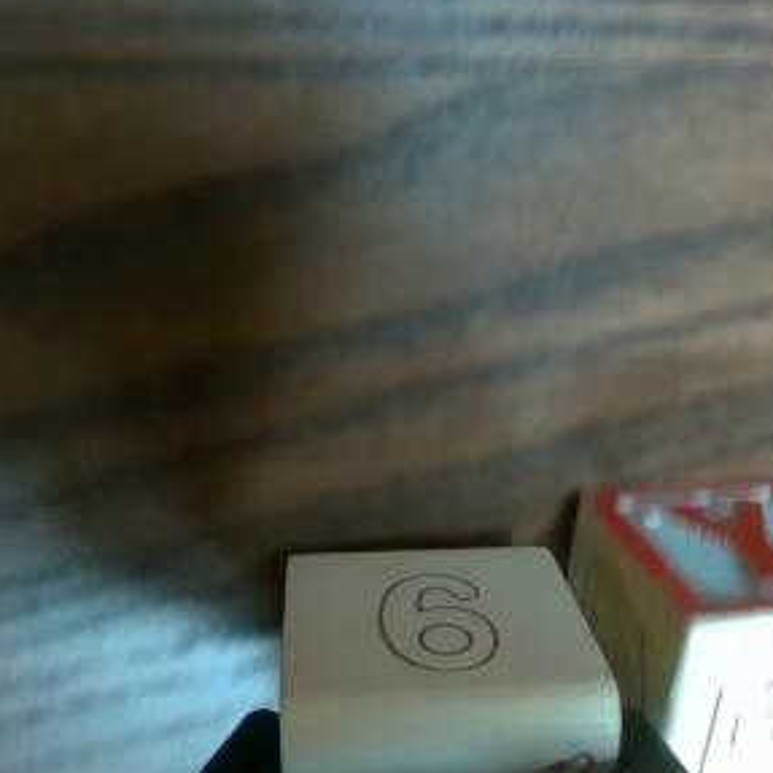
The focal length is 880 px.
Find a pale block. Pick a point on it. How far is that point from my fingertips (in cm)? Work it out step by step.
Where the fingertips would meet: pixel (421, 762), depth ≈ 9.5 cm
Pale block: pixel (453, 717), depth ≈ 8.0 cm
Forward = object depth − fingertip depth = 8.0 − 9.5 = -1.5 cm
Right of the fingertips ≈ 0.3 cm
Down from the fingertips ≈ -0.9 cm
Total distance = √(forward² + right² + down²) = √((-1.5)² + 0.3² + (-0.9)²) = 1.8 cm
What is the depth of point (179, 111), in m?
0.08
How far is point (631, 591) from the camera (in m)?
0.10
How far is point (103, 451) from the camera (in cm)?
9.4
